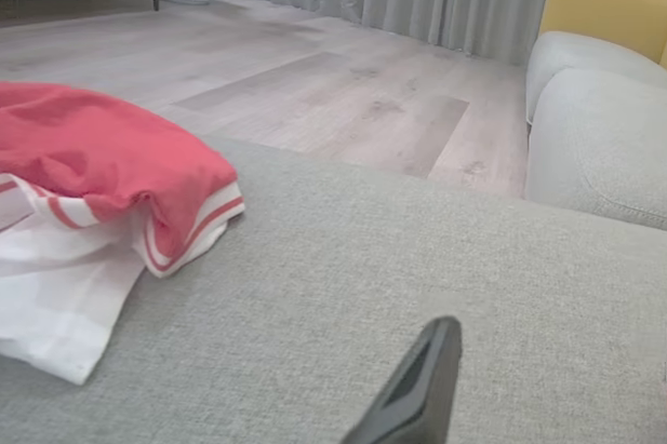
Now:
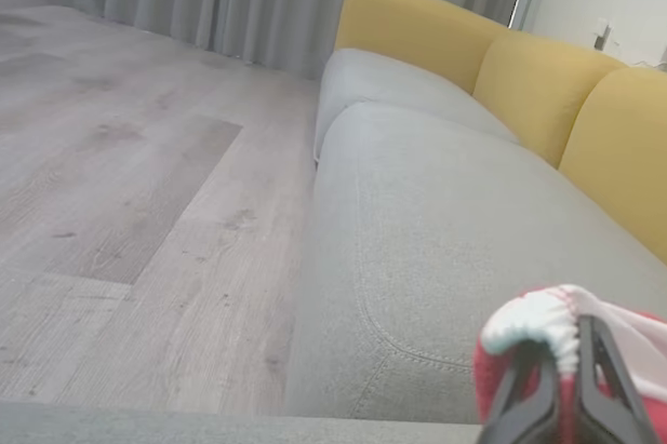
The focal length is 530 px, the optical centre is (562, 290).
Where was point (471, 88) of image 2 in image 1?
[659, 57]
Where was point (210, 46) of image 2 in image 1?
[439, 42]
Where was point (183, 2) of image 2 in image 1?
[419, 6]
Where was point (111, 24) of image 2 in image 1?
[367, 28]
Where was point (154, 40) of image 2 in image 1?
[398, 39]
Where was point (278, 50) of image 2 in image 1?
[491, 42]
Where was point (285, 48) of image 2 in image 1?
[496, 38]
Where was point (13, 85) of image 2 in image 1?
[315, 75]
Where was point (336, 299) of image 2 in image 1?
[566, 179]
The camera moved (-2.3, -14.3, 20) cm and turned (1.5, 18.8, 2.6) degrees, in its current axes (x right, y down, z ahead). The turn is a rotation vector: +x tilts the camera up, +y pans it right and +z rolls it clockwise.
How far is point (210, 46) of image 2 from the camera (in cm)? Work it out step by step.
In image 1: (439, 42)
Lens distortion: too large to triangulate
Depth by eye ≈ 284.4 cm
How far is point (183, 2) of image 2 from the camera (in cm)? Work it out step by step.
In image 1: (419, 6)
Lens distortion: too large to triangulate
Depth by eye ≈ 270.2 cm
